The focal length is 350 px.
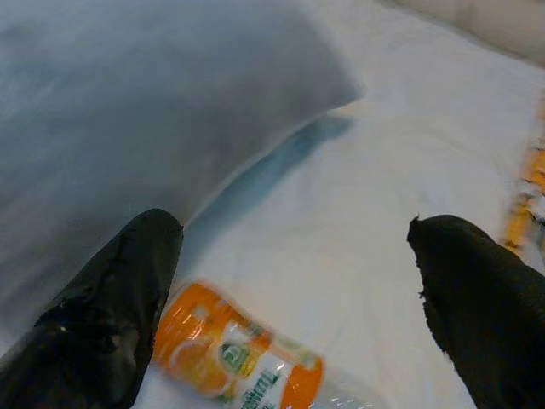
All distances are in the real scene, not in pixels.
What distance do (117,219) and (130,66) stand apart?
0.083 metres

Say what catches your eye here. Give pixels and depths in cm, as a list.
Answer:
- bottle (234, 361): 18.2 cm

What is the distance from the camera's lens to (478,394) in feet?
0.238

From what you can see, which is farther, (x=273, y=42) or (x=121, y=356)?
(x=273, y=42)

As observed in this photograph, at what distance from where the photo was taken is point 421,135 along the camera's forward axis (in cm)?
47.0

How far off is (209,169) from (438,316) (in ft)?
0.548

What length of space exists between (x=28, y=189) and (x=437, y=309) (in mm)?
163

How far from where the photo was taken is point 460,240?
3.19 inches

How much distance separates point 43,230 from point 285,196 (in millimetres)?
225

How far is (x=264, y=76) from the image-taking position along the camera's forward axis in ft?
0.851

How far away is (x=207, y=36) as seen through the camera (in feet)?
0.741

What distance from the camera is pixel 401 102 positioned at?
522 millimetres

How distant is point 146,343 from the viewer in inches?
2.83

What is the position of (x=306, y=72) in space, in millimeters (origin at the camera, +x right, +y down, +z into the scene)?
(31, -117, 312)

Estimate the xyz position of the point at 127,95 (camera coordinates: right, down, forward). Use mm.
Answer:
(-75, -55, 178)

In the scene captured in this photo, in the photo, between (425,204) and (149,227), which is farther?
(425,204)

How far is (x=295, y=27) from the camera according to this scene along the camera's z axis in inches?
12.22

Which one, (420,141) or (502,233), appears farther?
(420,141)
